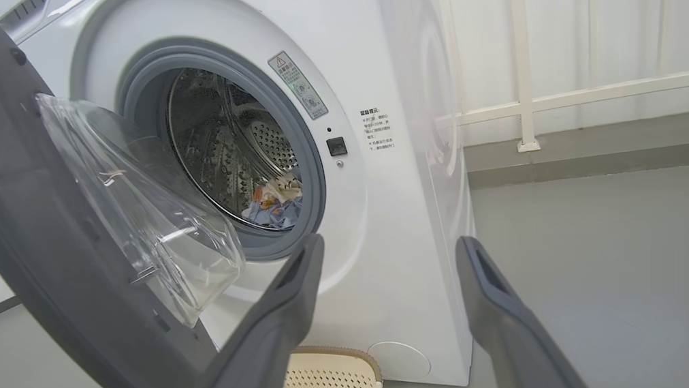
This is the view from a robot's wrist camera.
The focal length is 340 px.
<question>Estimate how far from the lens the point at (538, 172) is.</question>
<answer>around 1021 mm</answer>
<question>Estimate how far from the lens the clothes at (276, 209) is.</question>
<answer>around 652 mm</answer>
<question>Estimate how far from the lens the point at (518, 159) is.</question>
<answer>around 1046 mm</answer>
